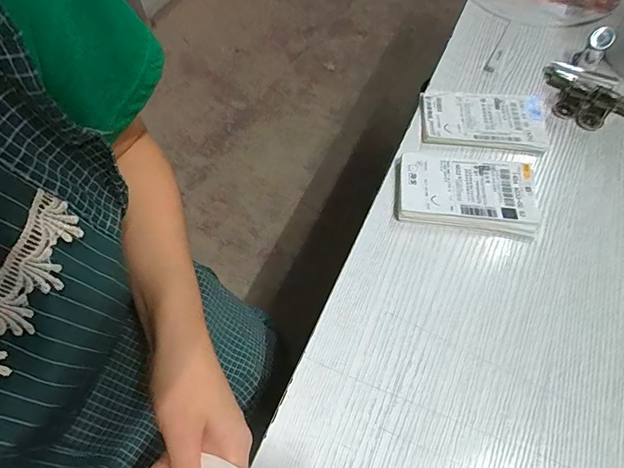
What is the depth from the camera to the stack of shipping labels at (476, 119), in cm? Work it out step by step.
Opposite edges: (420, 120), (546, 126)
Physical size across the line of sight ≈ 14.5 cm
Size in the image = √((546 − 420)² + (126 − 120)²) = 126 px
Focal length ≈ 400 px
Distance from the camera = focal length × physical size / size in the image = 400 × 14.5 / 126 = 46.0 cm
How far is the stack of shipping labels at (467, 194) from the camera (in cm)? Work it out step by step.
Opposite edges: (395, 187), (537, 201)
Physical size across the line of sight ≈ 14.7 cm
Size in the image = √((537 − 395)² + (201 − 187)²) = 143 px
Distance from the camera = focal length × physical size / size in the image = 400 × 14.7 / 143 = 41.1 cm
